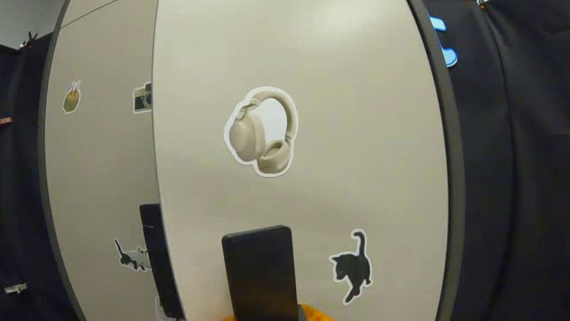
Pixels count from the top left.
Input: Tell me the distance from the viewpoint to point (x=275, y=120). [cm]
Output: 14.0cm.
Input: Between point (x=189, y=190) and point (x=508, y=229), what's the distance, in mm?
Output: 561mm.
